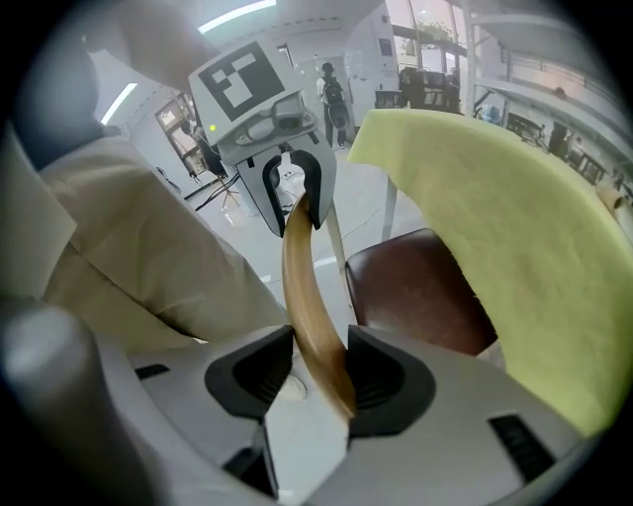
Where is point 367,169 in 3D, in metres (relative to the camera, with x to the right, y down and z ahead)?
(0.688, -1.178, 1.886)

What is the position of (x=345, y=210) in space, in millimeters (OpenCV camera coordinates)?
(274, -434, 1452)

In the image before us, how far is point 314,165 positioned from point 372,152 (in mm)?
382

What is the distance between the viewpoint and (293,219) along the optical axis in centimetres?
17.5

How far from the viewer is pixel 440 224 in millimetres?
271

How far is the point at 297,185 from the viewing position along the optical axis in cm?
195.9

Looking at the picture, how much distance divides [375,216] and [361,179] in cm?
73.5

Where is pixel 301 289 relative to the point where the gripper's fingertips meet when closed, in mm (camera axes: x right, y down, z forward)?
(-6, -26, 5)

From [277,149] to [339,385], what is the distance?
0.707ft

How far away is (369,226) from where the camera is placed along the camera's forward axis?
1270 mm

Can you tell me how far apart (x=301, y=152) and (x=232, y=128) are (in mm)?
76

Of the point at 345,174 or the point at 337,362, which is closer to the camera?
the point at 337,362

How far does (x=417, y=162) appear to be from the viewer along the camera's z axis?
0.269 m

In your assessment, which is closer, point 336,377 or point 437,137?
point 336,377

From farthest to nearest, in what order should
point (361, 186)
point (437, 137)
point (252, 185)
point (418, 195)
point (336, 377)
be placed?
point (361, 186) > point (418, 195) > point (437, 137) > point (252, 185) > point (336, 377)

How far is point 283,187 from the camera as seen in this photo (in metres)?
2.006

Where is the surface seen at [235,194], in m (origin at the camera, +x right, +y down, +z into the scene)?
(-1.377, -0.991, 2.226)

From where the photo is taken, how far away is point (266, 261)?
125.6 cm

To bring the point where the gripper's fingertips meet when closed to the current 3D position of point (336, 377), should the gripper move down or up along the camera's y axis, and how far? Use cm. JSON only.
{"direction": "down", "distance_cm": 3.3}

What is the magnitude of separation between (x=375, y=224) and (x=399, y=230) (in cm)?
23.0

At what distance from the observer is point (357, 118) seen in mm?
2646

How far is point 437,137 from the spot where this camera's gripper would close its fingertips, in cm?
35.8

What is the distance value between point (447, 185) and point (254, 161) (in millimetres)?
324

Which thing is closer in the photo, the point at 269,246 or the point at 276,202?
the point at 276,202

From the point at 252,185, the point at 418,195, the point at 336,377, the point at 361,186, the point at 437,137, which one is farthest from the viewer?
the point at 361,186

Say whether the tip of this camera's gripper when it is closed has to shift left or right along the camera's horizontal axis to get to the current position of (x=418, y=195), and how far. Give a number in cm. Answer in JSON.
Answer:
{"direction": "right", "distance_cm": 25.1}

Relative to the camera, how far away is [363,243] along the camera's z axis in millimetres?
1175
